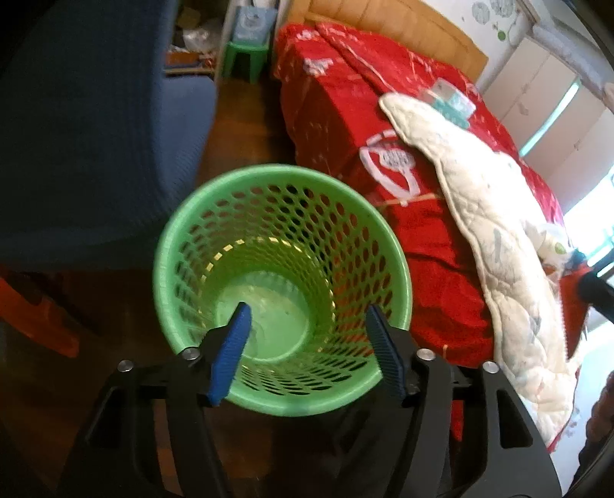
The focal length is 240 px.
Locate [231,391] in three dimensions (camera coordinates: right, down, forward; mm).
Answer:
(-62, 116, 157)

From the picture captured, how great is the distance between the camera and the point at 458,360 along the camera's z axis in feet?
0.686

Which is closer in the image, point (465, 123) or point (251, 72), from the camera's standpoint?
point (465, 123)

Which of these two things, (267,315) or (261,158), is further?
(261,158)

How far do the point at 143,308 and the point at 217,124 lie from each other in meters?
0.895

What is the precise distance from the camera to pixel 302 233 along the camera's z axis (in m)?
0.379

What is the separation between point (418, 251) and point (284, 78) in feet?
3.179

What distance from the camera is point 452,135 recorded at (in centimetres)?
37.4

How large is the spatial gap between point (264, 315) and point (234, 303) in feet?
0.194

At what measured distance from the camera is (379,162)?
14.88 inches

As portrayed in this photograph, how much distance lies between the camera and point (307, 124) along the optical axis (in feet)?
2.028

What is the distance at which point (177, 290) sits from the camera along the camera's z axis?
203 millimetres

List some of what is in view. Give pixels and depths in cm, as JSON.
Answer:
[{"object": "dark wooden floor", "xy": [246, 114], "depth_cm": 107.5}]

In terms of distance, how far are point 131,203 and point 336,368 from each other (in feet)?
0.892

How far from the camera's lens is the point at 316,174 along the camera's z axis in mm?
282

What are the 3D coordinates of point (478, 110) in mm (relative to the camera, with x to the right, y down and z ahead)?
(1219, -985, 1153)

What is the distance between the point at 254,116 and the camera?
1084mm

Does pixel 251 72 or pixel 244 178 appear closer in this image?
pixel 244 178
